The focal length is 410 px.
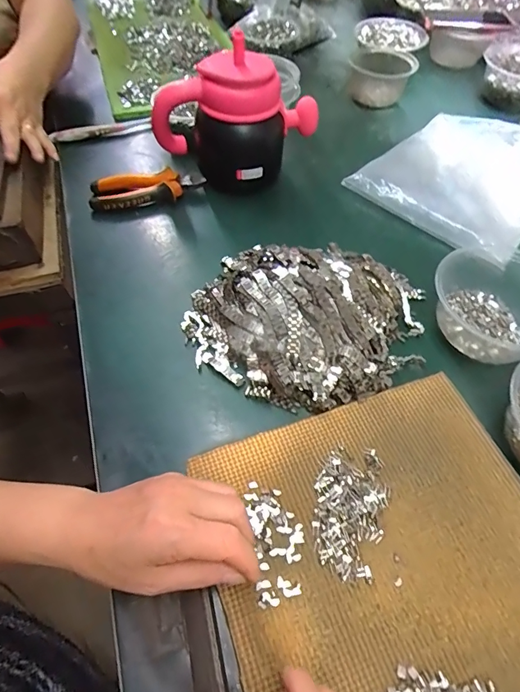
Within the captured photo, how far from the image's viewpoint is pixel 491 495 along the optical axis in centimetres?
34.3

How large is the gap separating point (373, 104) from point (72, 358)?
0.973 metres

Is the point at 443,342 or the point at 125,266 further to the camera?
the point at 125,266

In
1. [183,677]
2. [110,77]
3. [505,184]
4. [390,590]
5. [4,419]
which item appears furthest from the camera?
[4,419]

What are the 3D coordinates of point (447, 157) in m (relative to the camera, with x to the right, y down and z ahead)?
(0.270, -0.270, 0.590)

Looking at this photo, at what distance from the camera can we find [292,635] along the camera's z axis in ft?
0.933

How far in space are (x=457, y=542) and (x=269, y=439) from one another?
16.9 cm

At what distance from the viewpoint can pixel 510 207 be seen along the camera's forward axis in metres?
0.531

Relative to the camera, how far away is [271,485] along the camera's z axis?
0.341 metres

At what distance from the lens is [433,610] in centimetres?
29.7

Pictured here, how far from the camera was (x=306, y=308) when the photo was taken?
1.282 feet

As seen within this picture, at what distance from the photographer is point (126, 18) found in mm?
862

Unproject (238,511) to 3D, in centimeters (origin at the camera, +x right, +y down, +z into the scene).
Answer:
(-1.5, 11.2, 27.8)

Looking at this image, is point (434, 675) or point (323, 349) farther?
point (323, 349)

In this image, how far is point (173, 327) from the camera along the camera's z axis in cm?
44.8

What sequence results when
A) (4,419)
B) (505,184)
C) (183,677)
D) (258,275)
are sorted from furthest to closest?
(4,419) → (505,184) → (258,275) → (183,677)

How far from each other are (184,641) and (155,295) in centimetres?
33.1

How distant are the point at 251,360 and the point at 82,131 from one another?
485 mm

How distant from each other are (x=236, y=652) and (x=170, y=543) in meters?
0.099

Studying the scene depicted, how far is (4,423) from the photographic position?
114.3 cm

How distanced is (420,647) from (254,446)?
0.603ft

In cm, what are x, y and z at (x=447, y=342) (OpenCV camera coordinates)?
(20.0, -0.4, 43.9)

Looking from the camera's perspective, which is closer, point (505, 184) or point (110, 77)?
point (505, 184)
